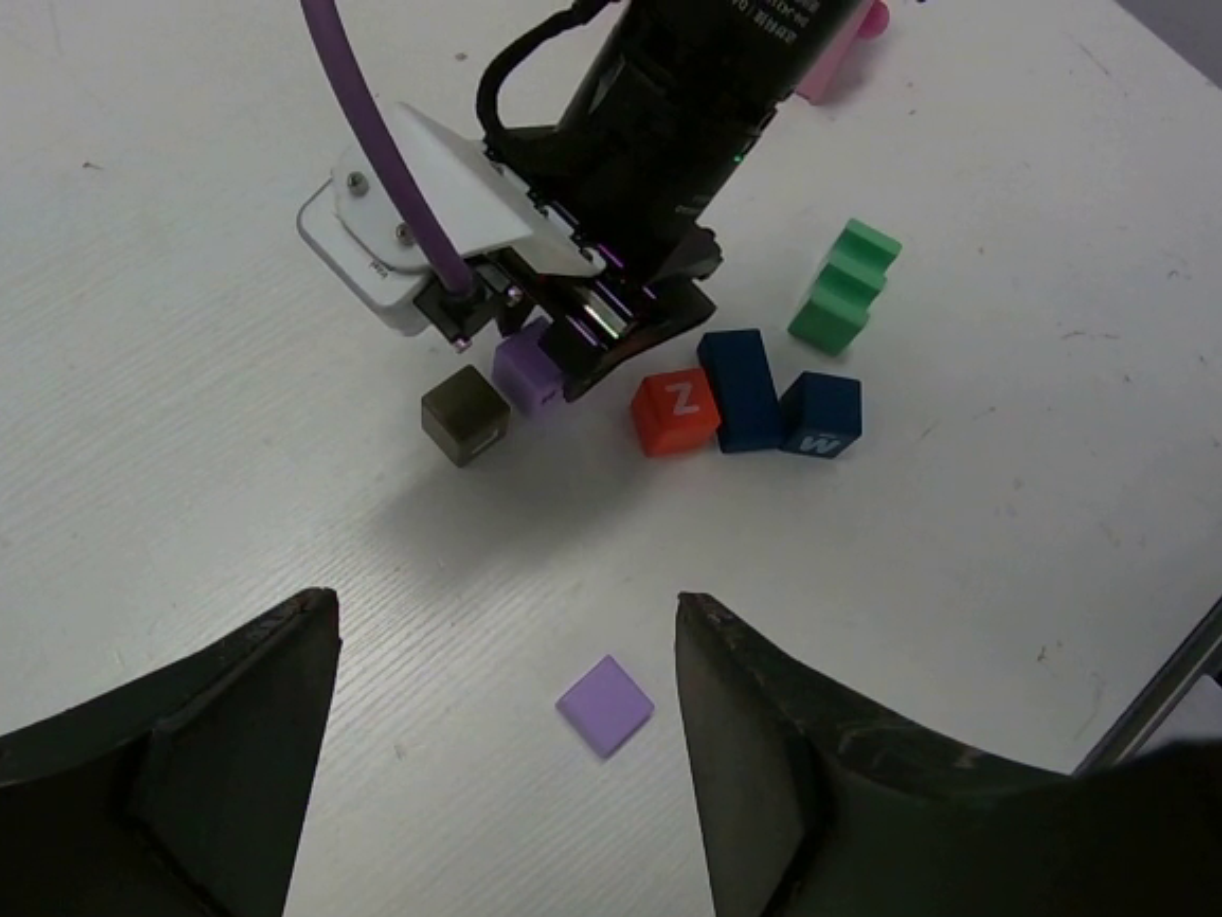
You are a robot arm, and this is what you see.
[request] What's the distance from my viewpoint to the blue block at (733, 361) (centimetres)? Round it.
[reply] The blue block at (733, 361) lies at roughly 41cm from the camera.
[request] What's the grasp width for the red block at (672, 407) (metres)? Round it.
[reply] The red block at (672, 407) is approximately 0.04m in width.
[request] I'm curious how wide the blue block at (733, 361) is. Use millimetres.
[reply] For the blue block at (733, 361), the width is 30mm.
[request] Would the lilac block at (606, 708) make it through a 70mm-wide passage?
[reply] yep
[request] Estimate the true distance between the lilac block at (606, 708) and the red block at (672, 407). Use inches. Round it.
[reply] The real-world distance between the lilac block at (606, 708) and the red block at (672, 407) is approximately 5in.
